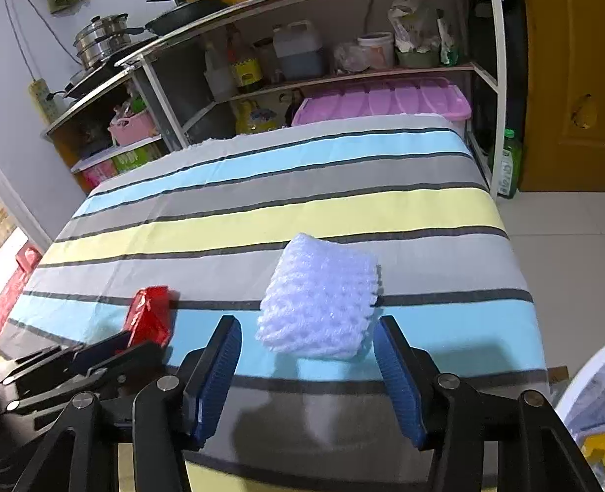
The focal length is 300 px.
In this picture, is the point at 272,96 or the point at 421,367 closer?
the point at 421,367

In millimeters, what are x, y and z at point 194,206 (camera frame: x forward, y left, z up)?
(300, 112, 41)

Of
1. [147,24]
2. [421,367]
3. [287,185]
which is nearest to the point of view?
[421,367]

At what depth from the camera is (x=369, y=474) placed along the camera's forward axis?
10.6cm

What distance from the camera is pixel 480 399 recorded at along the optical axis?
0.066 metres

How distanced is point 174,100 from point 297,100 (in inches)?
18.18

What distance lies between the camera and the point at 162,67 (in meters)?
0.808

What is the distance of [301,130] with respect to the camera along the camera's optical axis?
0.345m

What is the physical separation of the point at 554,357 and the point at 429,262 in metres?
0.646

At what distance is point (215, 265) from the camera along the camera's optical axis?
0.231m

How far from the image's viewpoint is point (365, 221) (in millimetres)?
218

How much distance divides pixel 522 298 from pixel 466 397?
0.113 metres

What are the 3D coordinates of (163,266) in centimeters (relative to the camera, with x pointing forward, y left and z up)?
(24.7, 12.2, -1.8)

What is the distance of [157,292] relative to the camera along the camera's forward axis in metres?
0.200

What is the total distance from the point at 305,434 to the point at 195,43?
131.5 centimetres

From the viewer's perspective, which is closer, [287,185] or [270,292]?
[270,292]

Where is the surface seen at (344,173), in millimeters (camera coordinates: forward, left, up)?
(268, -38, 65)

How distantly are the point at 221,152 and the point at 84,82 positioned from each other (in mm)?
961

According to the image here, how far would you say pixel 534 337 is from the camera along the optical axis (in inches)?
4.91

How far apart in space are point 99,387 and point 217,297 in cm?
10.6

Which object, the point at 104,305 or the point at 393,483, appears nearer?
the point at 393,483

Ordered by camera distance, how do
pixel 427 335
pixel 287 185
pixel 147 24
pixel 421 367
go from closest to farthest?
pixel 421 367 → pixel 427 335 → pixel 287 185 → pixel 147 24

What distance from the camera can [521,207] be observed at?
81.2 cm
